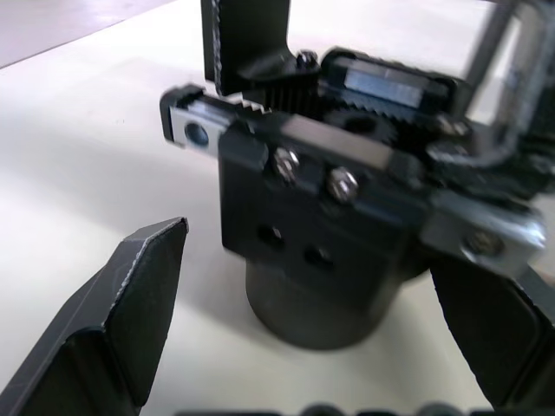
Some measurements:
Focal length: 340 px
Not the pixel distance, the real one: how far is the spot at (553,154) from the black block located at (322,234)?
Measured in 3D, the distance from the spot at (553,154) to the black block located at (322,234) is 0.039 m.

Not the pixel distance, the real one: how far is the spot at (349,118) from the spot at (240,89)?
Measured in 3D, the distance from the spot at (349,118) to the spot at (240,89) is 0.025 m.

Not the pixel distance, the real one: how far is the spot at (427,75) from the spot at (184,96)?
Measured in 3D, the distance from the spot at (427,75) to the spot at (184,96) is 0.055 m.

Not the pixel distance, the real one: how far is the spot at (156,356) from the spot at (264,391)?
Measured in 3D, the distance from the spot at (156,356) to the spot at (264,391) is 0.033 m.

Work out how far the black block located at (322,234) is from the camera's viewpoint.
The depth at the black block located at (322,234) is 0.060 m.

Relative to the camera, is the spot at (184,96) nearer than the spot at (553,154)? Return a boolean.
false

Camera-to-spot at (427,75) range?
Measured from the camera, the spot at (427,75) is 0.078 m away.

